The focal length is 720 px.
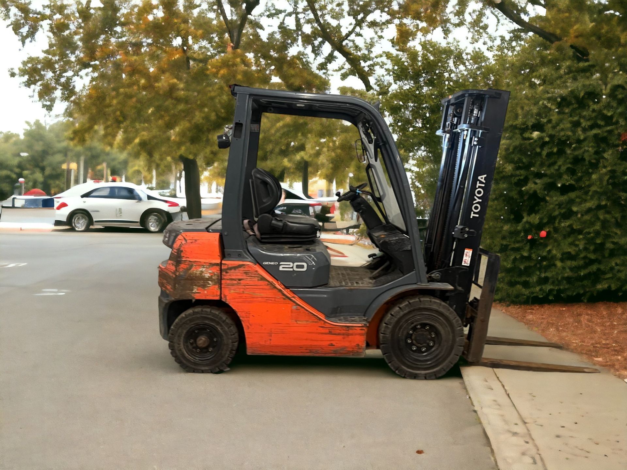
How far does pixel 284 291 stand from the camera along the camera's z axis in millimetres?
6574

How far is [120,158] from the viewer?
7350cm

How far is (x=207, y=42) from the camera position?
24.0 m

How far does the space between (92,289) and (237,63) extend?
39.0 ft

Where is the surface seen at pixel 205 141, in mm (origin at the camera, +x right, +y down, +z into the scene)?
(-3545, -3062, 23641)

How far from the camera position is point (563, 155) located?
9.89 meters

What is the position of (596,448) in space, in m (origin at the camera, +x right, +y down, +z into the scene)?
(1.92, 1.45, 4.89)

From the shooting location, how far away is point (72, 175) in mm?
69500

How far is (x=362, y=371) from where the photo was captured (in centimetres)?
702

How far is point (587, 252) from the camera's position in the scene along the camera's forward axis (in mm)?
9922

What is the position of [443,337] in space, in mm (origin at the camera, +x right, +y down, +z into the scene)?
(1195, 943, 6609)

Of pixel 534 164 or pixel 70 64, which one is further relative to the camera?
pixel 70 64

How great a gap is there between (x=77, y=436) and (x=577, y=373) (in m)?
4.57

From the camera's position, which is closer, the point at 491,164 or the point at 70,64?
the point at 491,164

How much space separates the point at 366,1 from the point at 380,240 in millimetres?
17219

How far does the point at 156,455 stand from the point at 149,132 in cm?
2116

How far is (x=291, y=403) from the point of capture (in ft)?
19.5

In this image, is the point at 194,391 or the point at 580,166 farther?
the point at 580,166

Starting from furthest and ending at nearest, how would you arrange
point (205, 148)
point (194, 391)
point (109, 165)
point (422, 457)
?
1. point (109, 165)
2. point (205, 148)
3. point (194, 391)
4. point (422, 457)

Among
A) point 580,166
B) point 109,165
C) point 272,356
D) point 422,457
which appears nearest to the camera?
point 422,457

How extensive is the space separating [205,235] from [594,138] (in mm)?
5836

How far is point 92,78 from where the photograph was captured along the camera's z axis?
24.6m

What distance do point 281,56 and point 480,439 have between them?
64.0ft
